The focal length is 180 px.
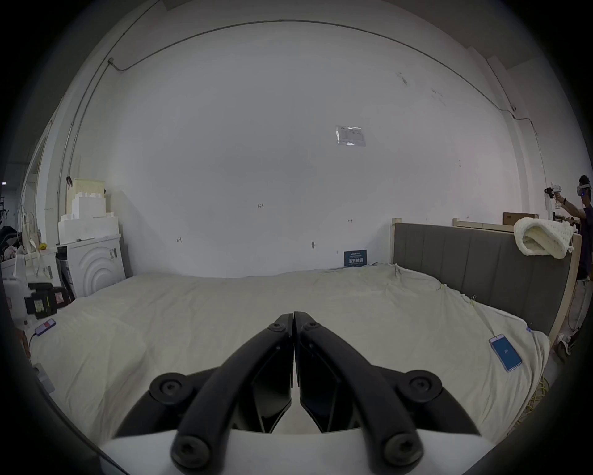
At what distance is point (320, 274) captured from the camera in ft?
3.528

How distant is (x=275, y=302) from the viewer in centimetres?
75.2

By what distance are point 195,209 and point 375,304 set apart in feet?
4.108

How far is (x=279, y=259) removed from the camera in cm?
120.5

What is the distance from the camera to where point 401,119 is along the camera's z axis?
1.130 metres

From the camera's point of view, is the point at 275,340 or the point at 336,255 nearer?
the point at 275,340

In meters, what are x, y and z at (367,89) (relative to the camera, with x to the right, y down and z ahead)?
(0.606, -1.282, 1.080)

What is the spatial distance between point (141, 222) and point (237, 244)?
0.906 meters

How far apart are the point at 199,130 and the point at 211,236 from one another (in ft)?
2.716

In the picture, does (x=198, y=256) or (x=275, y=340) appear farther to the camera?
(x=198, y=256)

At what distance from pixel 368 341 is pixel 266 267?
34.50 inches

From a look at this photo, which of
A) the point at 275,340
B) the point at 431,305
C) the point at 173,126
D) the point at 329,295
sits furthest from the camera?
the point at 173,126

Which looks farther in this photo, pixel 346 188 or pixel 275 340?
pixel 346 188

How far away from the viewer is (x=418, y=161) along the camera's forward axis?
1186 mm

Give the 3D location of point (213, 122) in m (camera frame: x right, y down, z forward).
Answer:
(-0.629, -0.872, 1.051)

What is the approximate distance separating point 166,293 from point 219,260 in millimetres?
461

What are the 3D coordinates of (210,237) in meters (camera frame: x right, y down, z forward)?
(-0.614, -0.003, 1.154)

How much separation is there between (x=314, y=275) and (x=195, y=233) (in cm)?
88.6

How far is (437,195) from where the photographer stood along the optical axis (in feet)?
4.055

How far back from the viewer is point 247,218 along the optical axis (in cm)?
115.8

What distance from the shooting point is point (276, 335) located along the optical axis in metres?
0.078

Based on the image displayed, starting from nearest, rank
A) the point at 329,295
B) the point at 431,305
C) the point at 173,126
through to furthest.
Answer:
the point at 431,305 < the point at 329,295 < the point at 173,126

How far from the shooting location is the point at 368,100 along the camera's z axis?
3.593 feet
